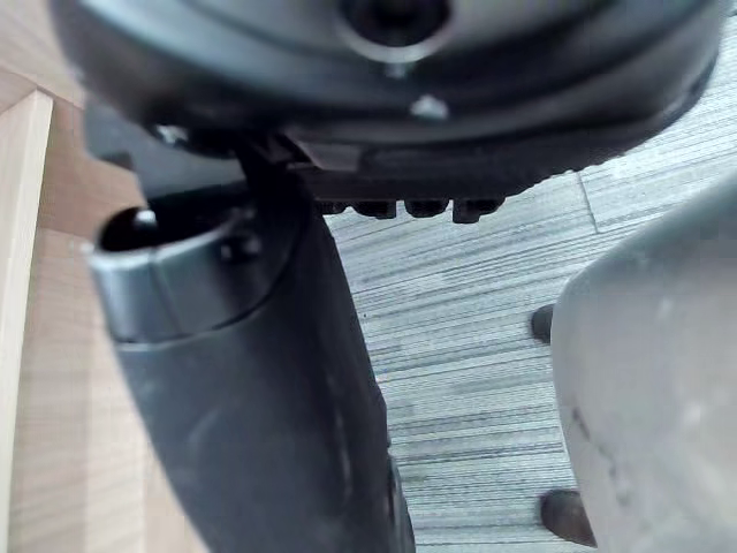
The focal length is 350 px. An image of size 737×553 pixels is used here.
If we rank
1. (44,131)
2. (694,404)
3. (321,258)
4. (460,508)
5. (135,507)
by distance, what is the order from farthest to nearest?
(135,507)
(460,508)
(44,131)
(694,404)
(321,258)

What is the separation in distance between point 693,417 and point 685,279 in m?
0.038

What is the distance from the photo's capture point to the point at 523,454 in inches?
20.48

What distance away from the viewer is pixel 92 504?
22.71 inches

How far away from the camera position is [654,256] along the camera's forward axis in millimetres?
106

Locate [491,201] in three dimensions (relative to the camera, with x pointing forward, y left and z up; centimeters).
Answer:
(9.9, -3.3, 2.3)

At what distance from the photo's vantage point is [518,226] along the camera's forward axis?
1.919 ft

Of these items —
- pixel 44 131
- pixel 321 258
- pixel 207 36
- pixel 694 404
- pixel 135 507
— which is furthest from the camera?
pixel 135 507

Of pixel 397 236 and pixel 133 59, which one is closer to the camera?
pixel 133 59

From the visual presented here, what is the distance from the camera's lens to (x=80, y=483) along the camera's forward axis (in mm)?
564

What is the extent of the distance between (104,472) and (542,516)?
0.729 m

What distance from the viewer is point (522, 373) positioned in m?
0.543

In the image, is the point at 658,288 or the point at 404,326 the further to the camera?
the point at 404,326

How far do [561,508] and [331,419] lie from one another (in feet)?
1.864

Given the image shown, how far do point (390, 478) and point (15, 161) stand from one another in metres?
0.448

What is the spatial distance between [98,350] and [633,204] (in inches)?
37.02

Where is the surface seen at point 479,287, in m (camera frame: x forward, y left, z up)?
(0.592, -0.177, -0.010)

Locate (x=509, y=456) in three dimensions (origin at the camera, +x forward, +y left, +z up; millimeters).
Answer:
(526, -202, -265)

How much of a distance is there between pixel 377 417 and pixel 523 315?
53.4cm

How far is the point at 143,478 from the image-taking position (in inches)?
26.85

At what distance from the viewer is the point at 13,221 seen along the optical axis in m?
0.306

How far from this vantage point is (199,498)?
0.197 feet

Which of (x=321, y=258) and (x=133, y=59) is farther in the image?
(x=321, y=258)
